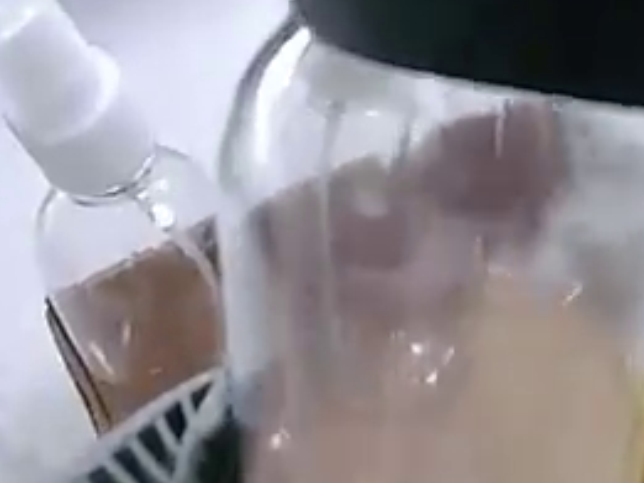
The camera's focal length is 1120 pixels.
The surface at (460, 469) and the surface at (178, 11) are 26 centimetres apart.
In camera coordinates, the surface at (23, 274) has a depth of 30 centimetres.
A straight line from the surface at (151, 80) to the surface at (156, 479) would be 24 centimetres long.
